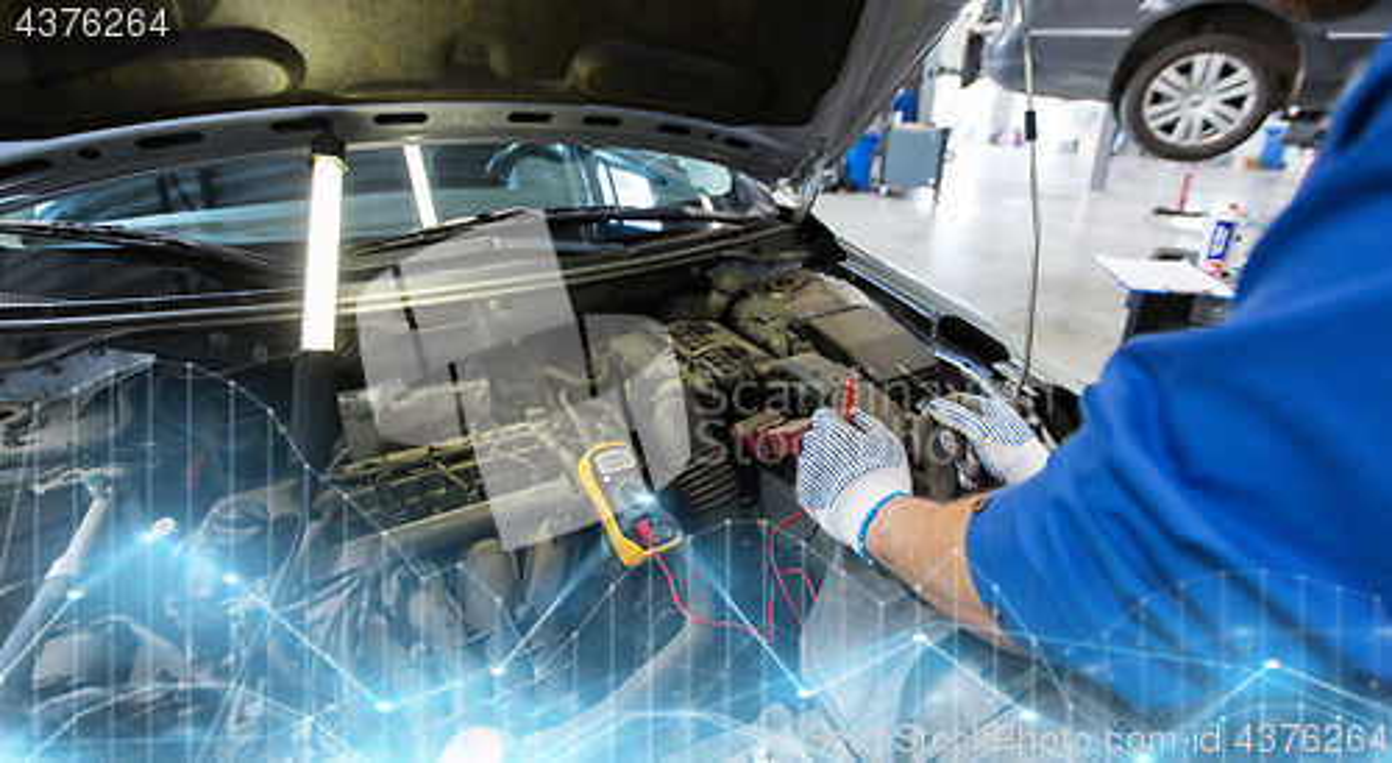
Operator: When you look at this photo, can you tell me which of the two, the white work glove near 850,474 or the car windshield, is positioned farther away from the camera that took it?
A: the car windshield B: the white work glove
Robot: A
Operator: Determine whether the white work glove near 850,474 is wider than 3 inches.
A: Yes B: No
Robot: A
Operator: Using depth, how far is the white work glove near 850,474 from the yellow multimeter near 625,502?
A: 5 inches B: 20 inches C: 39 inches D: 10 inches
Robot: D
